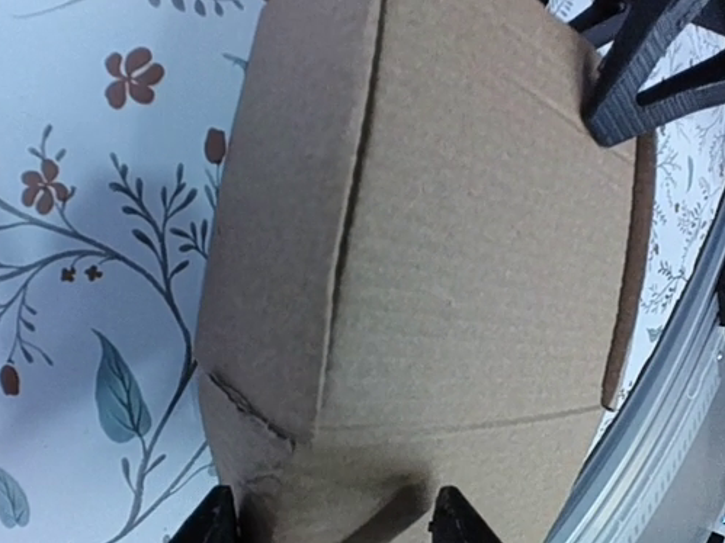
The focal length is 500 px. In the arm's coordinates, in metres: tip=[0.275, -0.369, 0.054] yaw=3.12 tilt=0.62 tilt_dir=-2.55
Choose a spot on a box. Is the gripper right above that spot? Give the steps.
Box: at (430, 241)
Going straight down, the gripper lands at: (335, 512)
Offset right in the image ≈ 0.015 m
Offset up in the image ≈ 0.055 m
Image right, in the arm's axes = (cos(yaw), sin(yaw)) = (cos(3.12), sin(3.12)) = (-1.000, 0.022)
Image up, in the arm's axes = (-sin(yaw), cos(yaw)) = (-0.022, -1.000)
Move = offset right · image right + offset up · image up = 0.015 · (-1.000, 0.022) + 0.055 · (-0.022, -1.000) = (-0.016, -0.055) m
Target = tip + move = (0.275, -0.369) + (-0.016, -0.055) = (0.259, -0.424) m
Distance to move = √((-0.016)² + (-0.055)²) = 0.057 m
Lined up (within 0.02 m)? 0.057 ≥ 0.02, so no
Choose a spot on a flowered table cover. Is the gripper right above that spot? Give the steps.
Flowered table cover: at (63, 54)
Going straight down, the gripper lands at: (335, 512)
Offset right in the image ≈ -0.048 m
Offset up in the image ≈ 0.101 m
Image right, in the arm's axes = (cos(yaw), sin(yaw)) = (cos(3.12), sin(3.12)) = (-1.000, 0.022)
Image up, in the arm's axes = (-sin(yaw), cos(yaw)) = (-0.022, -1.000)
Move = offset right · image right + offset up · image up = -0.048 · (-1.000, 0.022) + 0.101 · (-0.022, -1.000) = (0.046, -0.102) m
Target = tip + move = (0.275, -0.369) + (0.046, -0.102) = (0.321, -0.471) m
Distance to move = √(0.046² + (-0.102)²) = 0.112 m
Lined up (within 0.02 m)? 0.112 ≥ 0.02, so no
